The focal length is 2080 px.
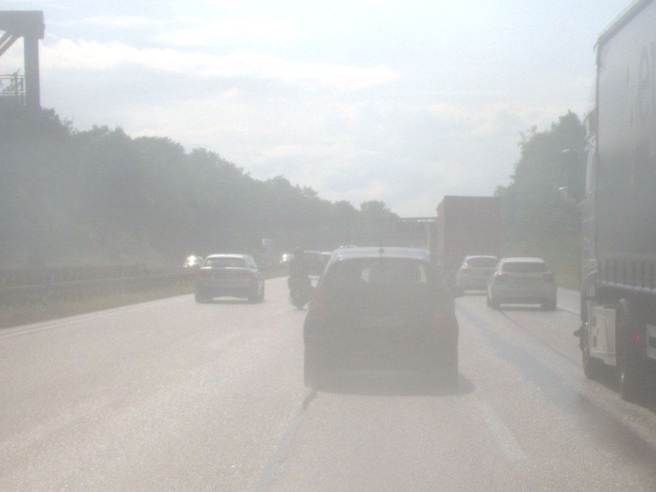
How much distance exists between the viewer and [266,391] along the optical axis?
22.9 metres

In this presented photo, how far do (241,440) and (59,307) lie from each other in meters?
29.6

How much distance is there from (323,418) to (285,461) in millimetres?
3867

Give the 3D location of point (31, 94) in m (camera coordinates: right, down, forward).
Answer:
(-8.00, -4.06, 56.56)

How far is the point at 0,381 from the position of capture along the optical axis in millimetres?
24486

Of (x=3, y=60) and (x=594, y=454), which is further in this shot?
(x=3, y=60)

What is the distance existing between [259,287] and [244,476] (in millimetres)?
46715

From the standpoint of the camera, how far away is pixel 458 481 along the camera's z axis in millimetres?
13975

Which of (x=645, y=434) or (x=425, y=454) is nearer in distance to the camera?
(x=425, y=454)

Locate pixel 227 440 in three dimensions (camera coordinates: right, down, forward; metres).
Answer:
(-0.82, 1.58, 17.07)

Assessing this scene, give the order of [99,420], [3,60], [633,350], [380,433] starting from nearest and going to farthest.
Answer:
[380,433] → [99,420] → [633,350] → [3,60]

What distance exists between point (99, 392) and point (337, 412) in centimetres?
340

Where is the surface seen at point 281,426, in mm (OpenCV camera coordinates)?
(-413, 1600, 18563)

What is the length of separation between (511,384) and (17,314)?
19.4m

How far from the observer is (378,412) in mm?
20286

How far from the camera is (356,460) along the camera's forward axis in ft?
51.3

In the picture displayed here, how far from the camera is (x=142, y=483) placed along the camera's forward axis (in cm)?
1406

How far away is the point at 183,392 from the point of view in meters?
22.8

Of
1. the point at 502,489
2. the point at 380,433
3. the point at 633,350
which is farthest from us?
the point at 633,350

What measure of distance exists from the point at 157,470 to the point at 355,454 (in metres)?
1.82

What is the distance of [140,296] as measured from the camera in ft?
196

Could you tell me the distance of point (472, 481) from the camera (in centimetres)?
1400

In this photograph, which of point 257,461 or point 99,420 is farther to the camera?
point 99,420
